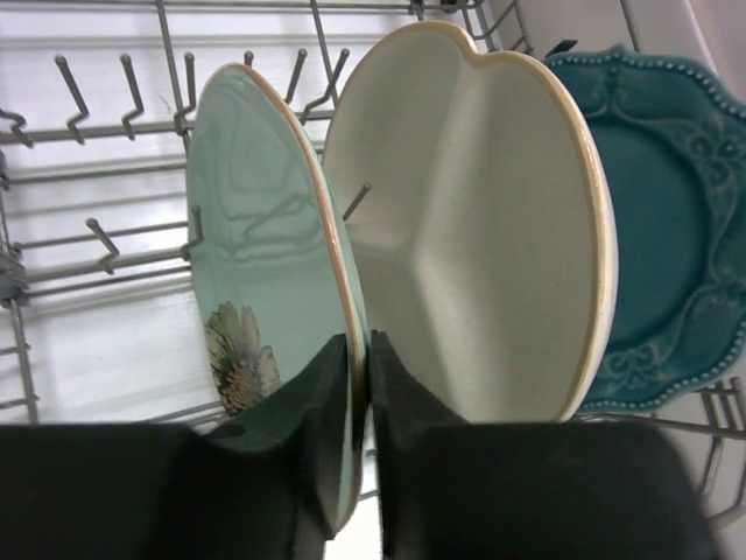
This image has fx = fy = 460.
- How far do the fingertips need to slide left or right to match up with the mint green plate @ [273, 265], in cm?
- Left 3.7 cm
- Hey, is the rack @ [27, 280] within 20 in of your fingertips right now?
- Yes
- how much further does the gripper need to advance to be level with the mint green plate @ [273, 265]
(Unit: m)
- 0.047 m
